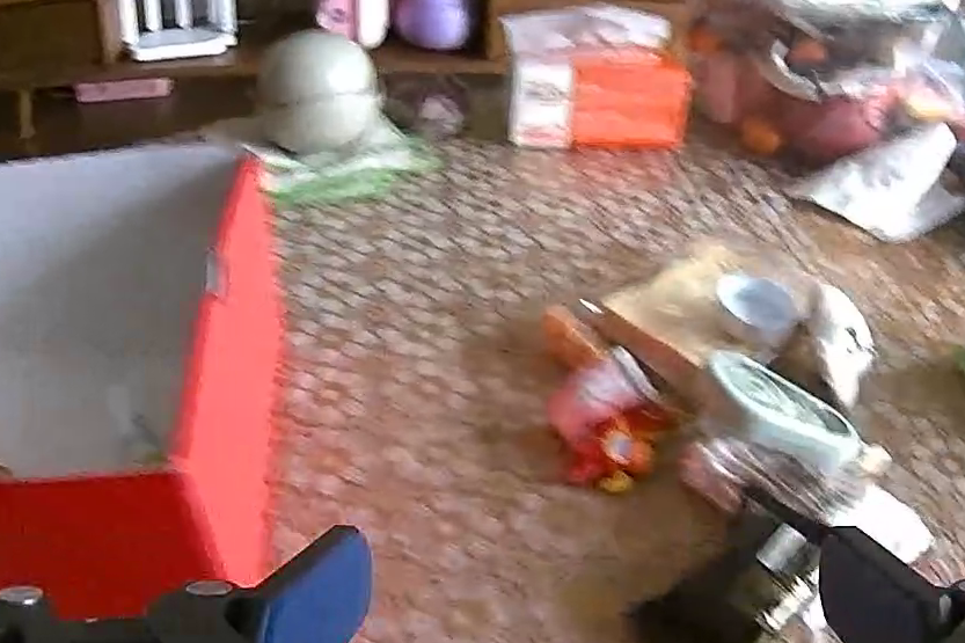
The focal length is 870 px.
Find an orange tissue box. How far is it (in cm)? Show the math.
Pixel: (596, 74)
Edge pixels: (511, 76), (689, 76)
Size in the image = 689 - 511 = 178 px
Physical size ~ 13.3 cm
Distance = focal length * physical size / size in the image = 870 * 13.3 / 178 = 65.0 cm
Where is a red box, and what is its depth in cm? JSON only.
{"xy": [87, 315], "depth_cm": 39.7}
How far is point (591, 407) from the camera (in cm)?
37.9
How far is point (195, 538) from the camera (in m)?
0.229
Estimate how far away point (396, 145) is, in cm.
60.9
